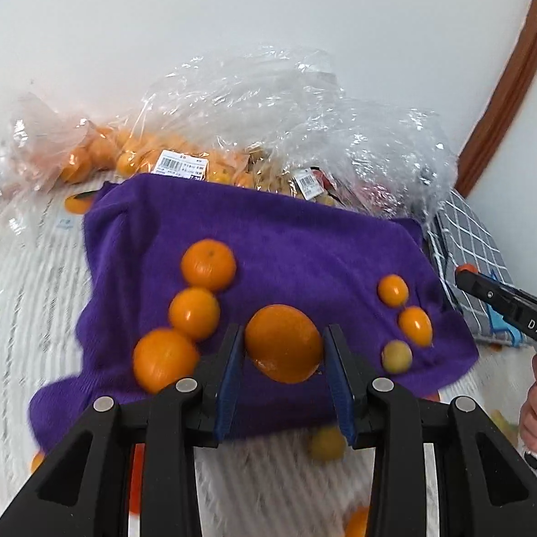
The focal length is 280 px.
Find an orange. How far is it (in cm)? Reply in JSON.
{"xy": [284, 344], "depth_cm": 10.7}
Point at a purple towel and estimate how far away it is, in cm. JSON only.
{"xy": [312, 257], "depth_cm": 28.9}
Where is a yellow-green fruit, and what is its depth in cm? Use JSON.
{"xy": [396, 354], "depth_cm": 20.9}
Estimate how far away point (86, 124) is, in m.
0.232
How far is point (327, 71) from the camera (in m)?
0.361
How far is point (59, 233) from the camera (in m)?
0.192
